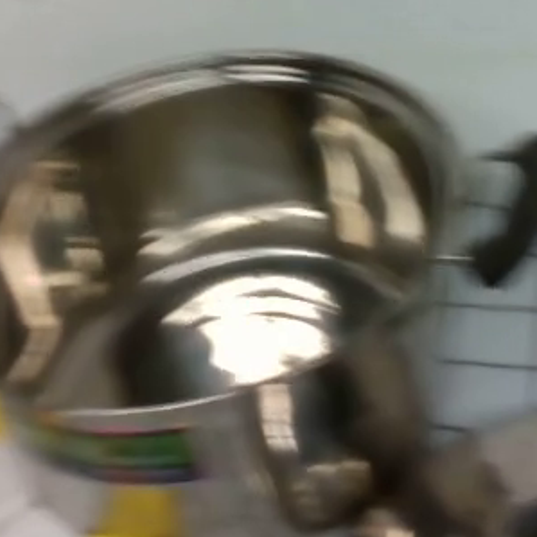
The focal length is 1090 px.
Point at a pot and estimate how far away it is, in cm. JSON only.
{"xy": [178, 273], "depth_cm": 58.6}
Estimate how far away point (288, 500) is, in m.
0.44
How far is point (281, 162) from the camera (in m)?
0.57
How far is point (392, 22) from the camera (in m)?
0.60
